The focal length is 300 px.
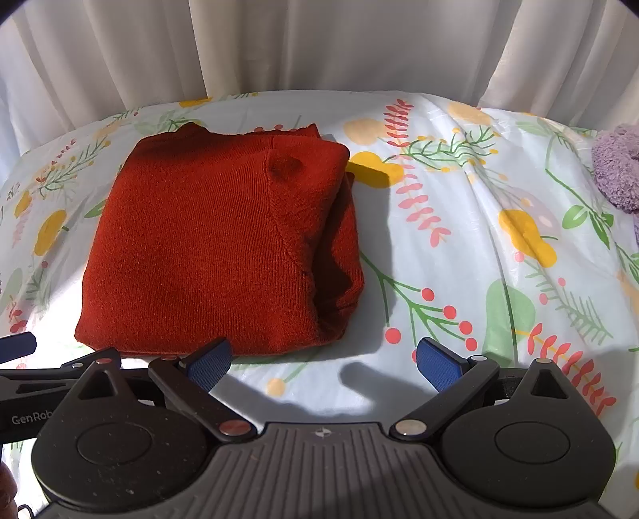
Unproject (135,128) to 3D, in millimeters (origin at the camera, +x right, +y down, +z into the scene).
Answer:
(-314, -243, 380)

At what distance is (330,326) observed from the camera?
0.192 meters

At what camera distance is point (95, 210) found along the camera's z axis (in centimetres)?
30.3

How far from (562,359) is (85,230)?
0.542m

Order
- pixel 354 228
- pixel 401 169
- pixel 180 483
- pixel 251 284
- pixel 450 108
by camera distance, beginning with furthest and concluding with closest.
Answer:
1. pixel 450 108
2. pixel 401 169
3. pixel 354 228
4. pixel 251 284
5. pixel 180 483

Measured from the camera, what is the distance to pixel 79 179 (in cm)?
33.7

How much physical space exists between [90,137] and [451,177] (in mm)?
599

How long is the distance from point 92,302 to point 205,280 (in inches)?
4.04

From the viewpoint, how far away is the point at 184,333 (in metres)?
0.184

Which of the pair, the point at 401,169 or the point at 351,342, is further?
the point at 401,169

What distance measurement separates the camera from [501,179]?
0.306 m

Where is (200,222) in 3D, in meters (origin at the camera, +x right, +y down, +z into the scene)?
(-0.098, -0.042, 0.219)

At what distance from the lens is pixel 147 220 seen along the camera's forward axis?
21.5 cm

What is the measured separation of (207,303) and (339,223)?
11.6 cm

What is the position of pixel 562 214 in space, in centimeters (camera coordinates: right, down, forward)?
(29.4, -7.5, 27.9)

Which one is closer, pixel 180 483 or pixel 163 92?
pixel 180 483

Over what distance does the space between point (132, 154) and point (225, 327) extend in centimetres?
23.3

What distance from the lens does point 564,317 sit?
212 mm

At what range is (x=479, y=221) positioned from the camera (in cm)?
26.7

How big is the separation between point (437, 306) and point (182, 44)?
20.99 inches

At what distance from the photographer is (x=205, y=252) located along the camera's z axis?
20.7 centimetres

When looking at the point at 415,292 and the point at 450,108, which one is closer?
the point at 415,292

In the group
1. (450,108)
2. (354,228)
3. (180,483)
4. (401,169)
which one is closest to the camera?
(180,483)
